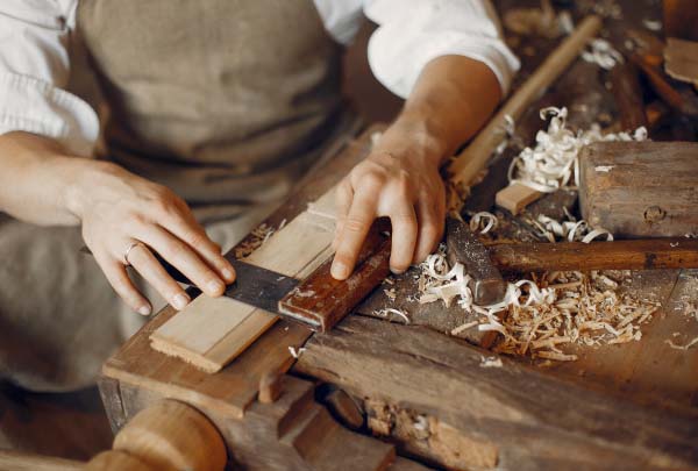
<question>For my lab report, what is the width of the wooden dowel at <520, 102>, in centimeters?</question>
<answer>2.4 centimeters.</answer>
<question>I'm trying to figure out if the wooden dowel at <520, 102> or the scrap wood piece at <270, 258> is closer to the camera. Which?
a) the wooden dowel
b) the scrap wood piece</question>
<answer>b</answer>
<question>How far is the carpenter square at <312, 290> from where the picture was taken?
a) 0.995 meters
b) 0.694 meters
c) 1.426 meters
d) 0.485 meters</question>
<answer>a</answer>
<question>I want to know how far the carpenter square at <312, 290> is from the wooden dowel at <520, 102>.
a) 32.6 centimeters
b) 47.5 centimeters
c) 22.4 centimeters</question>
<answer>b</answer>
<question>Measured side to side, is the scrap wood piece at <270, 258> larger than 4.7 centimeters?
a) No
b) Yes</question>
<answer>b</answer>
